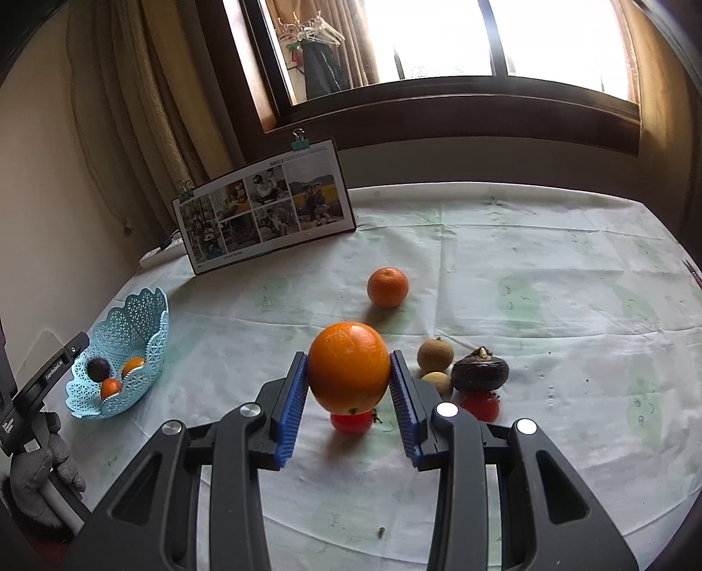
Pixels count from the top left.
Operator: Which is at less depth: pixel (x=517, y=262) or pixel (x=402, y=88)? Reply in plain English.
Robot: The closer one is pixel (x=517, y=262).
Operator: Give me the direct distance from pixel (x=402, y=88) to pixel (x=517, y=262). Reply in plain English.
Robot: Estimated: 66.3 centimeters.
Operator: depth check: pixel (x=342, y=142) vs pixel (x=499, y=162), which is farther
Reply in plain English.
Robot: I think pixel (x=342, y=142).
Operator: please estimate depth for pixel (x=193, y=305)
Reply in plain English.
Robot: Maybe 35.4 centimeters.
